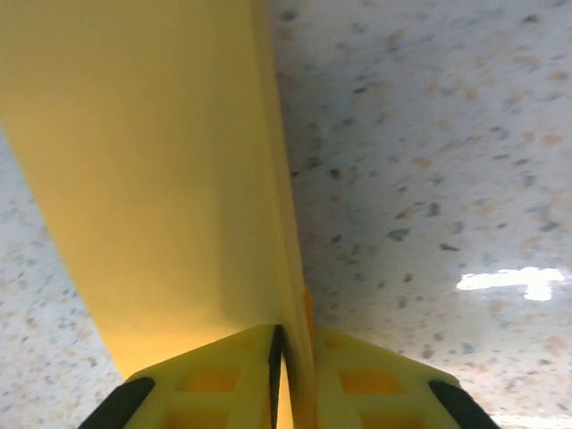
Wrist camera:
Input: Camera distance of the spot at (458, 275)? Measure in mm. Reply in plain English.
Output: It's about 83 mm away.
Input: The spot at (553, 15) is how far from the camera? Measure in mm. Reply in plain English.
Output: 64 mm or so.
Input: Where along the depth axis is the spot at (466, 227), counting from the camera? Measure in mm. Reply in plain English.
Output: The spot at (466, 227) sits about 79 mm away.
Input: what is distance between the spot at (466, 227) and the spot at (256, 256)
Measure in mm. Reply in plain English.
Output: Somewhere around 51 mm.
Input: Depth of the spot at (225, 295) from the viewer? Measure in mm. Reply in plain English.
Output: 98 mm.
